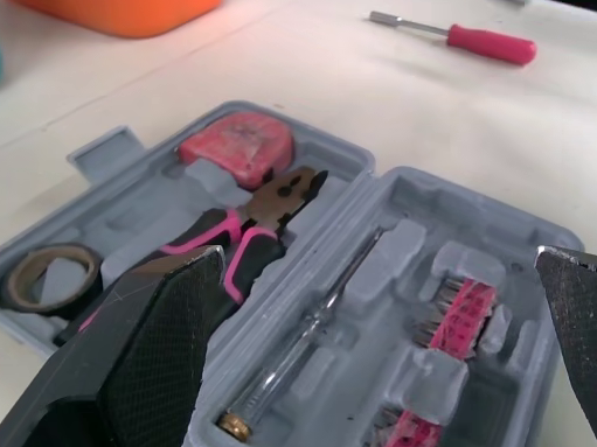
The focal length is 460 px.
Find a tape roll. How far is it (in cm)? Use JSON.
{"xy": [16, 287], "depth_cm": 21.2}
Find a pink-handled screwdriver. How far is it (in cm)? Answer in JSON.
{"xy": [490, 44], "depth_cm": 45.2}
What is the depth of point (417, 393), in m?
0.189
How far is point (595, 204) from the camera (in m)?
0.313
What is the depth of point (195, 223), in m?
0.246
